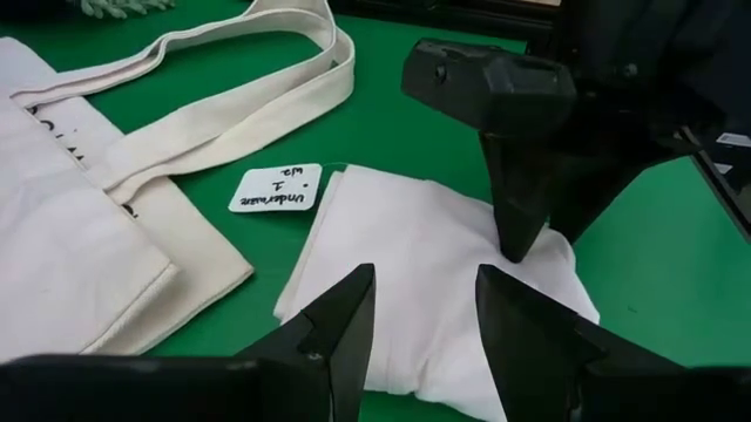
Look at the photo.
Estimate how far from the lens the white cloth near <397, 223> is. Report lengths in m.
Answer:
Maybe 0.197 m.
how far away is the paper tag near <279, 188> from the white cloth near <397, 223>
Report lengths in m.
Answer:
Estimated: 0.073 m.
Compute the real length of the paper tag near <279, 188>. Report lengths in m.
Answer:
I'd say 0.047 m.
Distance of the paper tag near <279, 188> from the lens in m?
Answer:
Estimated at 0.220 m.
